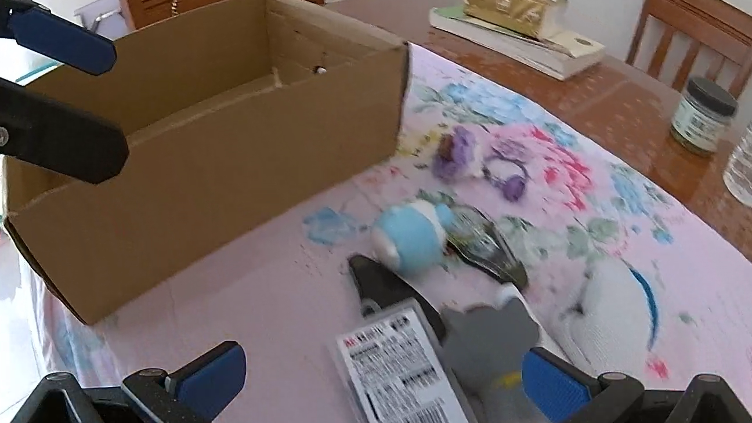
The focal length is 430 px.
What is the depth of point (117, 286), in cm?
24.2
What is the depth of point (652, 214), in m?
0.33
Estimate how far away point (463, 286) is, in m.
0.28
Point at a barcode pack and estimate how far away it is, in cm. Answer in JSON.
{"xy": [418, 414], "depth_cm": 20.3}
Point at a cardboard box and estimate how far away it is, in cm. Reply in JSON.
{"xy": [227, 111], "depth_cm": 22.4}
